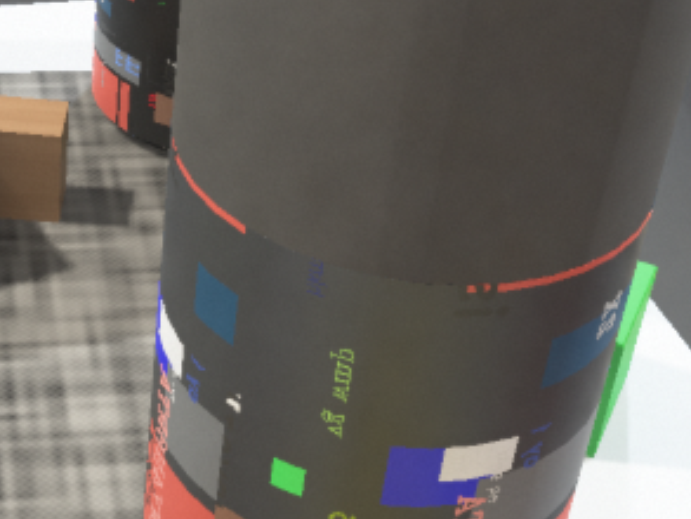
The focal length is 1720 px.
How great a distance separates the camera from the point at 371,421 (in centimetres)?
29.6

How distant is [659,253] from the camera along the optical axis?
1765 millimetres

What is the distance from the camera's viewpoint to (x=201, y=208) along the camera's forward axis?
0.293 meters

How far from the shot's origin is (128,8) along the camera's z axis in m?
0.553

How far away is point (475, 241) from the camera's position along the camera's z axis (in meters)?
0.274

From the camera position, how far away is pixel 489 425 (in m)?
0.300

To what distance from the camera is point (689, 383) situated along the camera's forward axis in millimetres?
517
